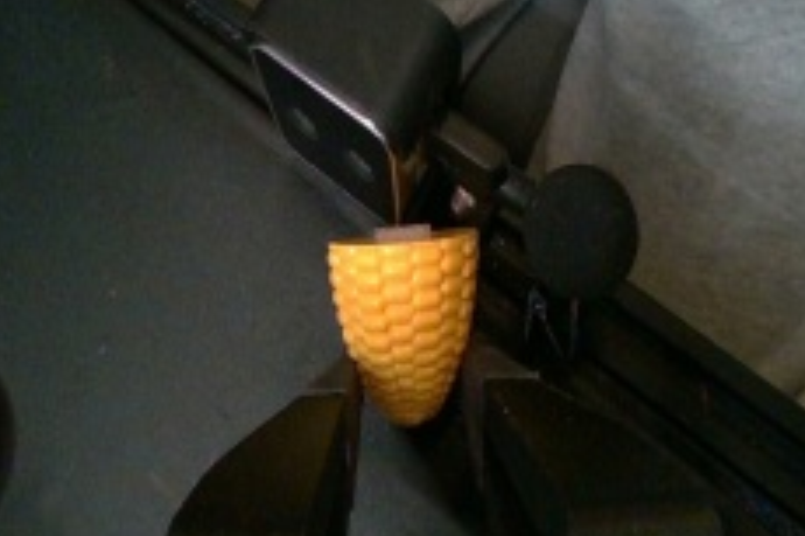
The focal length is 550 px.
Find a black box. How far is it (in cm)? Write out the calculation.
Location: (369, 40)
Edge pixels: (255, 14), (433, 126)
Span in the image = sqrt((433 - 255)^2 + (126 - 14)^2) = 210 px
Real span: about 4.6 cm
Distance from the camera = focal length * real span / span in the image = 550 * 4.6 / 210 = 12.0 cm
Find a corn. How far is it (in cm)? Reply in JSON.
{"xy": [397, 320], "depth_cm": 12.1}
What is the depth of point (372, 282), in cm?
11.9
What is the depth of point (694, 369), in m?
0.150
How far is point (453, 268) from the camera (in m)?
0.119
